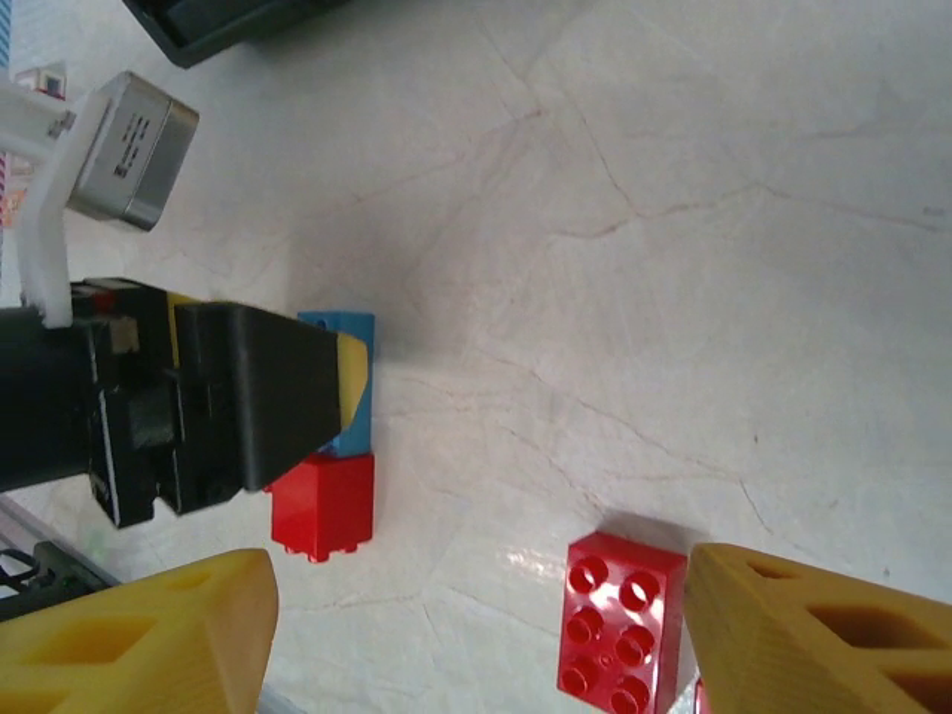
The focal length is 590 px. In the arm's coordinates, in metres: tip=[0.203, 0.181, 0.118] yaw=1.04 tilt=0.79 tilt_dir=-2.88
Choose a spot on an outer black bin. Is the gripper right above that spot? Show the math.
Outer black bin: at (194, 30)
Where the gripper would land: (683, 488)
Error right in the picture ~ -0.223 m
Error up in the picture ~ 0.217 m
Picture right, in the arm's axes = (cos(yaw), sin(yaw)) = (cos(1.04), sin(1.04)) = (0.506, 0.862)
Picture up, in the arm's axes = (-sin(yaw), cos(yaw)) = (-0.862, 0.506)
Move = error right * picture right + error up * picture up = -0.223 * (0.506, 0.862) + 0.217 * (-0.862, 0.506) = (-0.300, -0.082) m
Goal = tip + move = (0.203, 0.181) + (-0.300, -0.082) = (-0.097, 0.099) m
Distance to move = sqrt((-0.300)**2 + (-0.082)**2) = 0.311 m
Lined up (within 0.02 m)? 0.311 >= 0.02, so no
